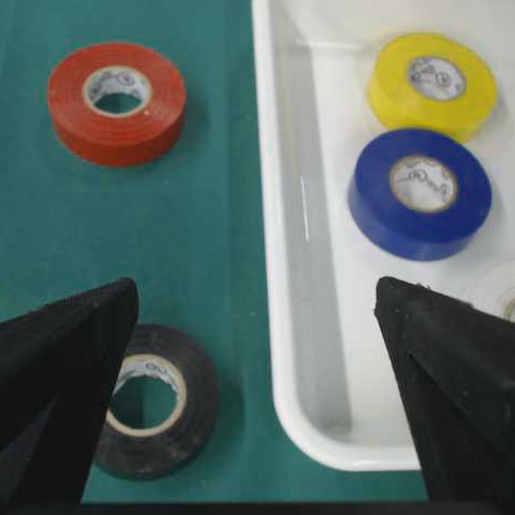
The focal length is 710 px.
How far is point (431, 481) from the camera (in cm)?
12.2
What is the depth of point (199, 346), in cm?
31.2
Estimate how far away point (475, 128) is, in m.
0.397
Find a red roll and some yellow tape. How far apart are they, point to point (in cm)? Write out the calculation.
Red roll: at (135, 136), depth ≈ 36.0 cm
Yellow tape: at (431, 82), depth ≈ 41.7 cm
Gap in the image plane ≈ 16.9 cm
Depth gap = 41.7 - 36.0 = 5.7 cm
Distance = sqrt(gap in the image plane^2 + depth gap^2) = sqrt(16.9^2 + 5.7^2) = 17.8 cm
